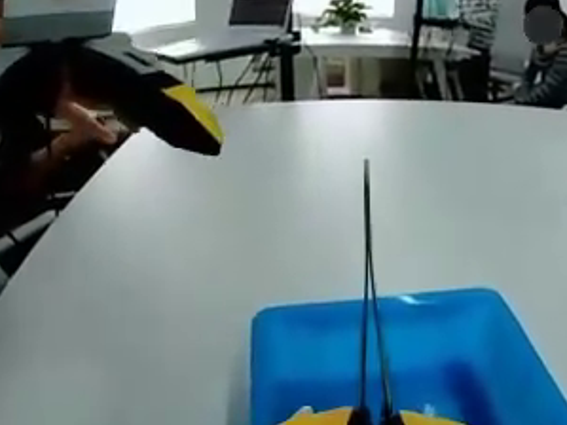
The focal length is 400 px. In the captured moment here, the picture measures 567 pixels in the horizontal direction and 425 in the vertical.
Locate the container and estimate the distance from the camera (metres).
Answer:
[437,355], 0.192 metres

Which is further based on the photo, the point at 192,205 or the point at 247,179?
the point at 247,179

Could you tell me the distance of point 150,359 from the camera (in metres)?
0.226

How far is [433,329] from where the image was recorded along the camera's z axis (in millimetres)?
186

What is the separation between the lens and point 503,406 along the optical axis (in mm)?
154

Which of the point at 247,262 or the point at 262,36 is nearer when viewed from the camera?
the point at 247,262

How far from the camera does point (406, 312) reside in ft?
0.595

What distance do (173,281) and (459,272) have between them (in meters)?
0.216

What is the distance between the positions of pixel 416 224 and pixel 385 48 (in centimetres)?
197.4

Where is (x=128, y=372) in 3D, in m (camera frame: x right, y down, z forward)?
(-0.099, 0.093, 0.217)

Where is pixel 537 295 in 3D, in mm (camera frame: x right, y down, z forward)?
(179, 59, 240)

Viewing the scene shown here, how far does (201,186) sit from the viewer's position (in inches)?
17.28

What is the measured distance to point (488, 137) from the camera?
21.88 inches

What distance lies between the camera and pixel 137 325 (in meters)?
0.254

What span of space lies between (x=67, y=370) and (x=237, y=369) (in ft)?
0.382

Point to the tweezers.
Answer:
(366,321)

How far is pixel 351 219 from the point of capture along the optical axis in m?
0.355

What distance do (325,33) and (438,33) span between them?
41.46 inches

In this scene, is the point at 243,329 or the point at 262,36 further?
the point at 262,36
